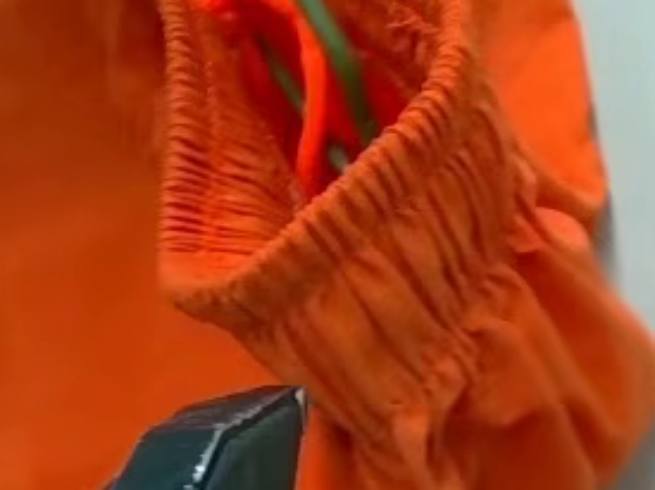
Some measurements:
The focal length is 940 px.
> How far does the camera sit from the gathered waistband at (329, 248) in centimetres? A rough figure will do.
11 centimetres.
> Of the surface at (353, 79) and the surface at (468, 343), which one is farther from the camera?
The surface at (353, 79).
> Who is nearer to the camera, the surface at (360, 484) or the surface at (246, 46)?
The surface at (360, 484).
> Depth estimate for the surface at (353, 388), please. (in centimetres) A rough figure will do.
11 centimetres.
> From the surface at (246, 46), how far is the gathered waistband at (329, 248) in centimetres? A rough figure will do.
6 centimetres.
